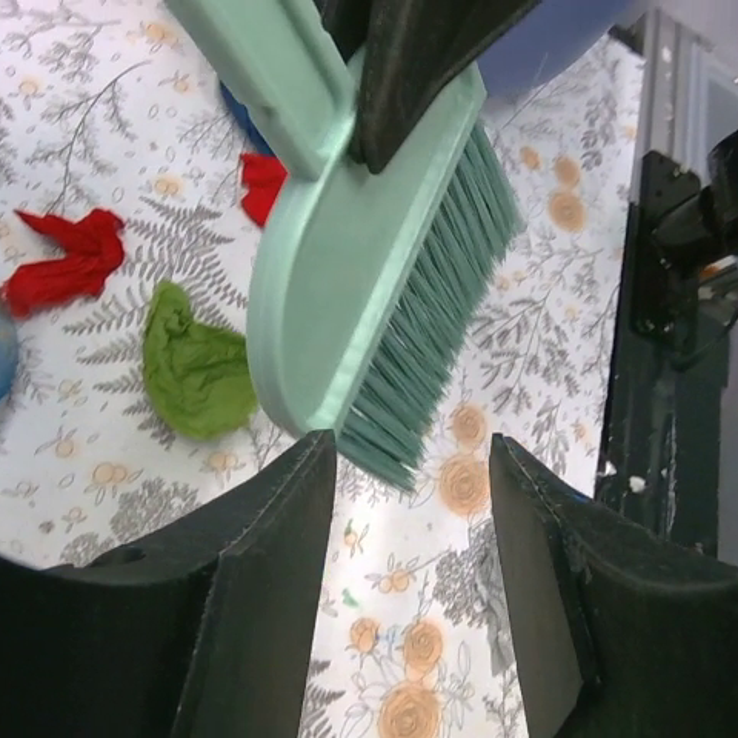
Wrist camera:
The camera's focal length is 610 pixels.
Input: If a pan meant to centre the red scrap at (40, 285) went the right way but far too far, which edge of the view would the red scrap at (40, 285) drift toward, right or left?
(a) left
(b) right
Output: (b)
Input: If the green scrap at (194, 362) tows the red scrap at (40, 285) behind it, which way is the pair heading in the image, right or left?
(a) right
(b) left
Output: (a)
